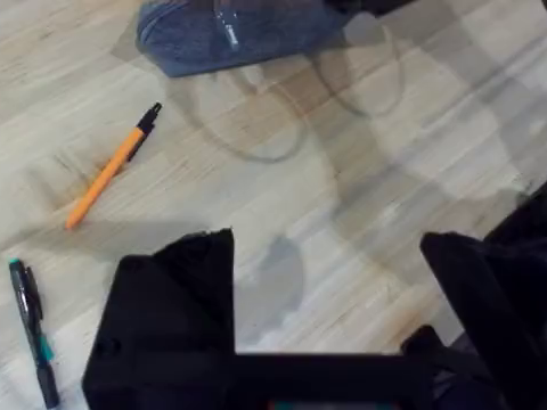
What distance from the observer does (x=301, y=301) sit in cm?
43.6

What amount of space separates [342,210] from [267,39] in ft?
0.65

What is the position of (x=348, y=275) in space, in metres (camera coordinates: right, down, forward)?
(0.080, 0.076, 0.460)

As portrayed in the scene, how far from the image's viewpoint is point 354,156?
482mm

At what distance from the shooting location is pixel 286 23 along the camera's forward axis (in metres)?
0.42

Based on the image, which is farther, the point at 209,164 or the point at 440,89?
the point at 440,89

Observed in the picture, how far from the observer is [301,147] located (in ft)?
1.50

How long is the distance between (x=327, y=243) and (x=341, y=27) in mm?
246

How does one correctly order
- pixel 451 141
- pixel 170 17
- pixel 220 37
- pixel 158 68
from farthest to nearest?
pixel 451 141, pixel 158 68, pixel 220 37, pixel 170 17

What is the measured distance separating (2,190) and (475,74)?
0.56 m

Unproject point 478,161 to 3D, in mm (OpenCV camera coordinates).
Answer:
(255, -55, 547)

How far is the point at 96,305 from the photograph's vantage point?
1.188ft

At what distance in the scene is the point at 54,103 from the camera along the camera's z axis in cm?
37.0

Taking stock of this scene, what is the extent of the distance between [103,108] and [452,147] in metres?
0.41

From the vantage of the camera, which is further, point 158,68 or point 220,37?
point 158,68

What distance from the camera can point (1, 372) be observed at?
1.077 ft

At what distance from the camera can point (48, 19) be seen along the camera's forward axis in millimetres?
377

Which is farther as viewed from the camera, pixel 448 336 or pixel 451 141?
pixel 451 141

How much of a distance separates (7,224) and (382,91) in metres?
0.42

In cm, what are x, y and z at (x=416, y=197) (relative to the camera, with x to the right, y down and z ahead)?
(16.7, -0.9, 50.6)

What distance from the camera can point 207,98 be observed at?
0.43 meters

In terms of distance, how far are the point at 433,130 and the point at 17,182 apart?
18.21 inches

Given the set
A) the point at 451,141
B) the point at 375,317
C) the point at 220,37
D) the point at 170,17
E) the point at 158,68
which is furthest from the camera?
the point at 451,141
